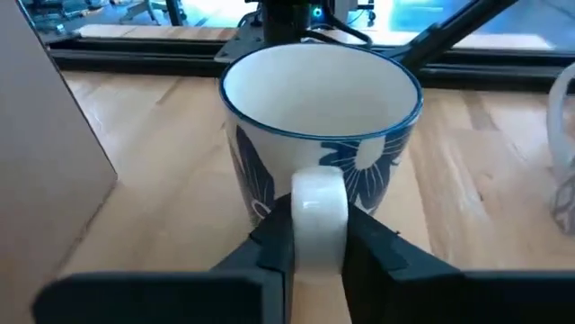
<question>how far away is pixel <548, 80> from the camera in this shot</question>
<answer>Around 31.2 centimeters.</answer>
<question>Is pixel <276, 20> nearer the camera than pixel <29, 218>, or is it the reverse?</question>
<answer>Pixel <29, 218>.</answer>
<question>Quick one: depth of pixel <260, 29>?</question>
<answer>Around 39.6 centimeters.</answer>
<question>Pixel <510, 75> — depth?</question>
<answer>Around 31.6 centimeters.</answer>
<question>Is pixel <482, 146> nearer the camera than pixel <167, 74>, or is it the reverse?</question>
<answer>Pixel <482, 146>.</answer>
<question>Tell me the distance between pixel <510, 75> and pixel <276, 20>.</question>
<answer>Around 26.5 centimeters.</answer>
